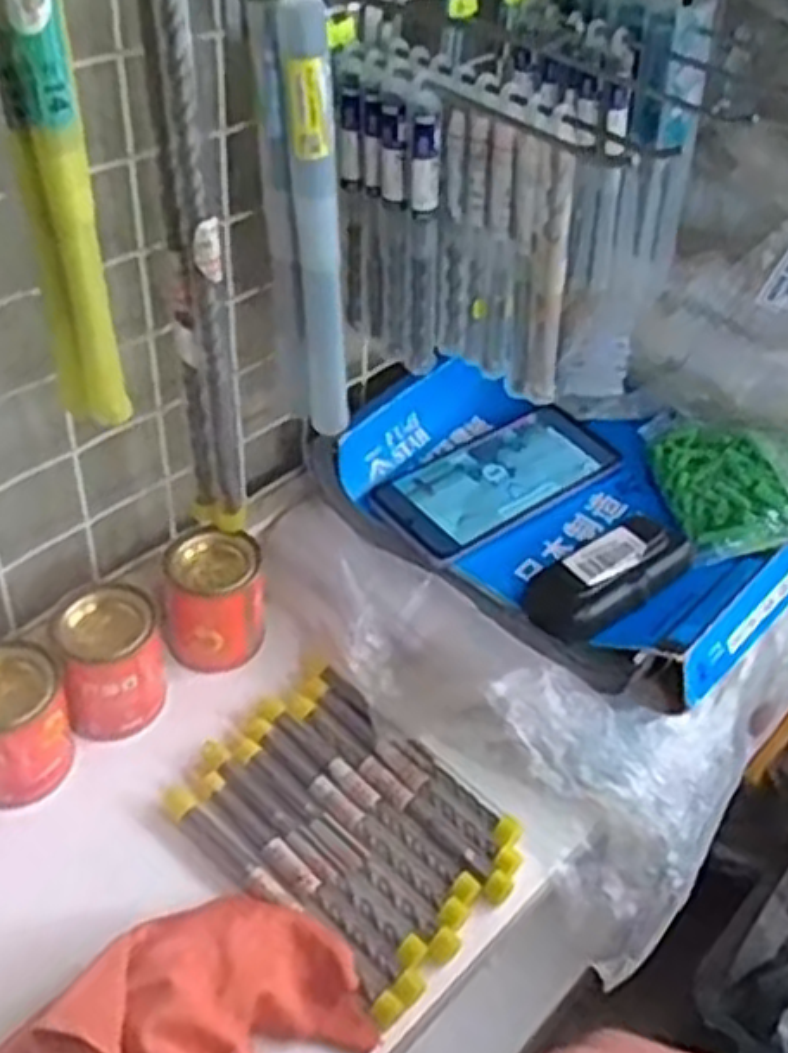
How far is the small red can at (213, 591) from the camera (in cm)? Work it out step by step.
Opposite edges: (213, 526), (213, 673)
Physical size ≈ 8.7 cm
Size in pixels = 673 - 526 = 147 px
Focal length ≈ 1100 px
Depth = focal length * physical size / size in pixels = 1100 * 8.7 / 147 = 65.1 cm
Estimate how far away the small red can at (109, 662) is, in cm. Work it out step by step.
Opposite edges: (109, 584), (109, 742)
Physical size ≈ 8.7 cm
Size in pixels = 742 - 584 = 158 px
Depth = focal length * physical size / size in pixels = 1100 * 8.7 / 158 = 60.6 cm
